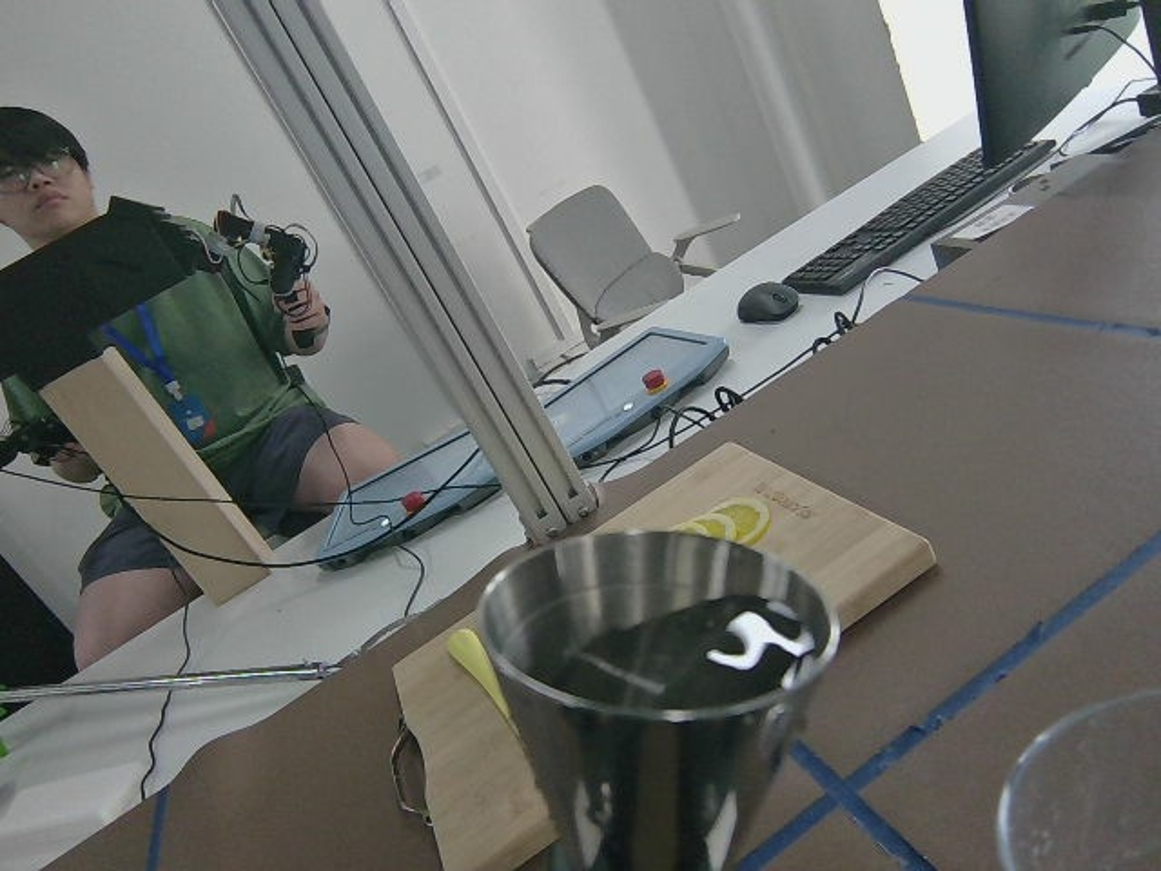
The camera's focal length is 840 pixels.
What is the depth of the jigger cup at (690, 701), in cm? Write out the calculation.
Physical size ≈ 7.0 cm
Edge pixels: (508, 701), (806, 701)
Size in pixels = 806 - 508 = 298 px
Depth = focal length · physical size / size in pixels = 840 · 7.0 / 298 = 19.7 cm
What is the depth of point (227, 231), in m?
1.197
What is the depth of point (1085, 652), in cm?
40.3
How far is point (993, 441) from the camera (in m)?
0.574
